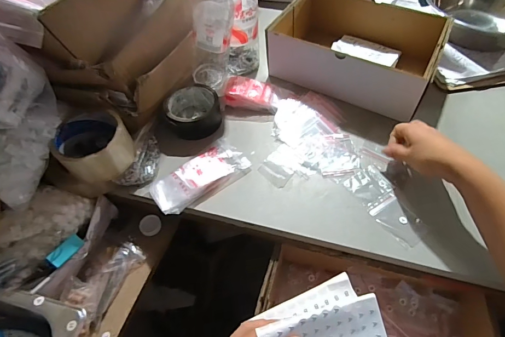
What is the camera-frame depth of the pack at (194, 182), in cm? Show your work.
Edges: (158, 207), (242, 152)
Actual size across the view ~ 15.1 cm
Apparent size = sqrt((242 - 158)**2 + (207 - 152)**2) = 100 px
Focal length ~ 320 px
Depth = focal length * actual size / apparent size = 320 * 15.1 / 100 = 48.3 cm
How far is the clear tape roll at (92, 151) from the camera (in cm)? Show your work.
Edges: (50, 148), (134, 148)
Actual size across the view ~ 11.8 cm
Apparent size = 134 - 50 = 84 px
Depth = focal length * actual size / apparent size = 320 * 11.8 / 84 = 45.0 cm
